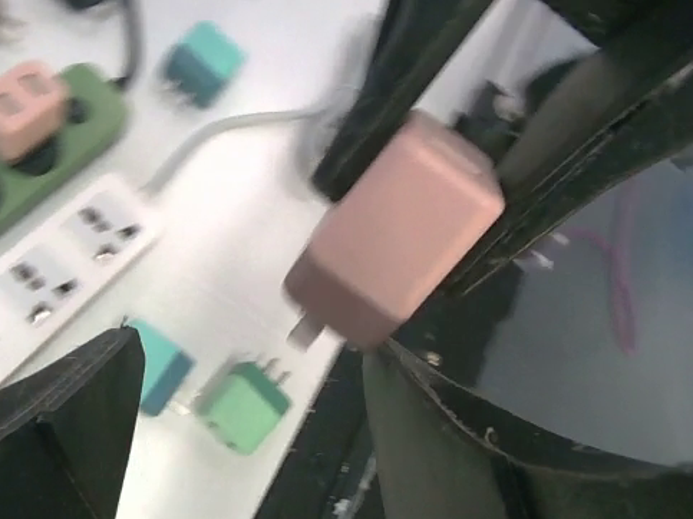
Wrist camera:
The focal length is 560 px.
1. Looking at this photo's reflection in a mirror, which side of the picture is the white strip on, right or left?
Right.
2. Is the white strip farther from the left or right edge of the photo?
Right.
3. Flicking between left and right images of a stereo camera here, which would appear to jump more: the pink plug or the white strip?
The pink plug.
